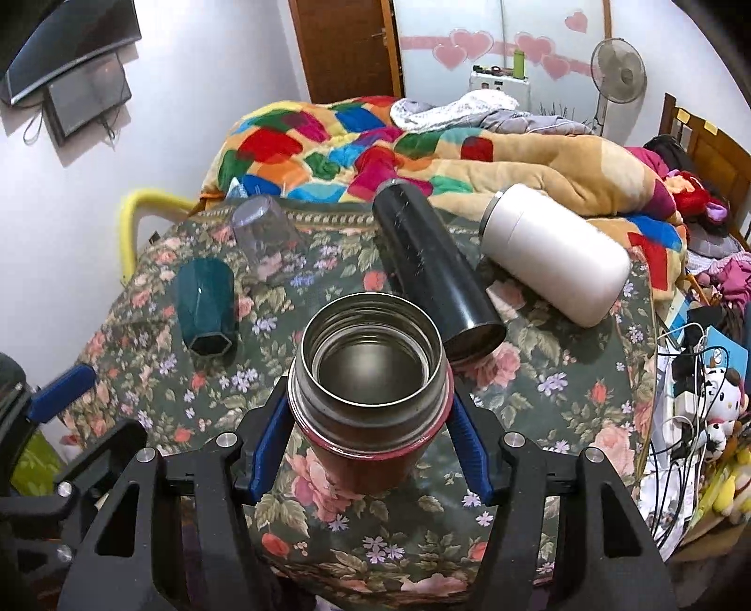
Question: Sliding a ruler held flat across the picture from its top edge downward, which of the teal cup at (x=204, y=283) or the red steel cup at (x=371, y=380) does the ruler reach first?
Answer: the teal cup

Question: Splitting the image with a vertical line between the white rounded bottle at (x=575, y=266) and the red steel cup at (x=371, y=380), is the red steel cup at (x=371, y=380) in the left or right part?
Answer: left

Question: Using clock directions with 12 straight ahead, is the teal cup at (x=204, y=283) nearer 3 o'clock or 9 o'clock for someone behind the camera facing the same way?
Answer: 9 o'clock

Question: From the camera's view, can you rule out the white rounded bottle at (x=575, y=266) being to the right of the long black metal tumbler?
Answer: no

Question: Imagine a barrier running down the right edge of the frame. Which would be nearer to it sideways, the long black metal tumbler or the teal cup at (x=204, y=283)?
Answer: the long black metal tumbler

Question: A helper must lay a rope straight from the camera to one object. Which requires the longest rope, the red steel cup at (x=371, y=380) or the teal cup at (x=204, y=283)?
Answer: the teal cup

